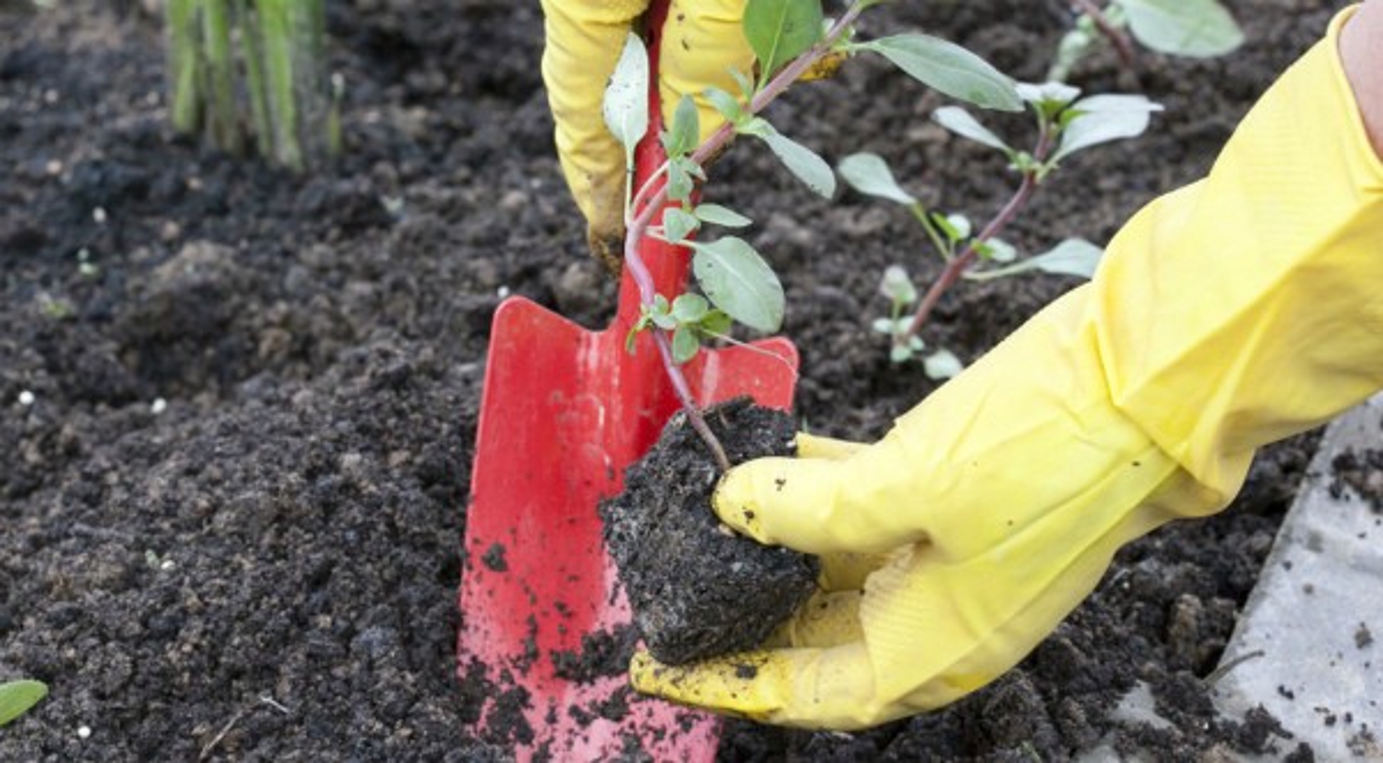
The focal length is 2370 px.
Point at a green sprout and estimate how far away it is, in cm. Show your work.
Location: (985, 243)
Endpoints: (874, 326), (1139, 95)
Size in pixels = √((1139 - 874)² + (326 - 95)²) = 352 px
True size ≈ 12.1 cm
Distance from the camera = focal length · true size / size in pixels = 2370 · 12.1 / 352 = 81.5 cm
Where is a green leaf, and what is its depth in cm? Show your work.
Location: (948, 70)
Endpoints: (860, 42), (1022, 102)
Size in pixels = √((1022 - 860)² + (102 - 42)²) = 173 px
True size ≈ 4.6 cm
Distance from the camera = focal length · true size / size in pixels = 2370 · 4.6 / 173 = 63.0 cm
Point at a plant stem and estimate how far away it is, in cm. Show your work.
Location: (978, 243)
Endpoints: (897, 344), (1049, 130)
Size in pixels = √((1049 - 897)² + (344 - 130)²) = 262 px
True size ≈ 9.4 cm
Distance from the camera = focal length · true size / size in pixels = 2370 · 9.4 / 262 = 85.0 cm
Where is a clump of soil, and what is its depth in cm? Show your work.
Location: (697, 547)
Endpoints: (704, 658), (706, 413)
Size in pixels = √((706 - 704)² + (658 - 413)²) = 245 px
True size ≈ 6.9 cm
Distance from the camera = focal length · true size / size in pixels = 2370 · 6.9 / 245 = 66.7 cm
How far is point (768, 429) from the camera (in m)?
0.686
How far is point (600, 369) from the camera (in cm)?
76.4
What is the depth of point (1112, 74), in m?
1.018
